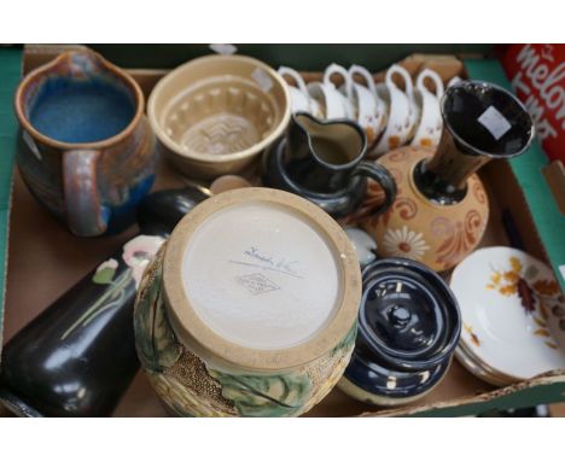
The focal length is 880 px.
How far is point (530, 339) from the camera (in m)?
0.942
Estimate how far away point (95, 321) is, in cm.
79.6
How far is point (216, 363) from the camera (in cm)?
64.9
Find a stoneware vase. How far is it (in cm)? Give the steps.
Location: (248, 308)
Endpoints: (173, 412), (320, 211)
Size in the image = √((320 - 173)² + (412 - 211)²) = 249 px
Physical size ≈ 19.0 cm
Depth = focal length · physical size / size in the image = 880 · 19.0 / 249 = 67.1 cm
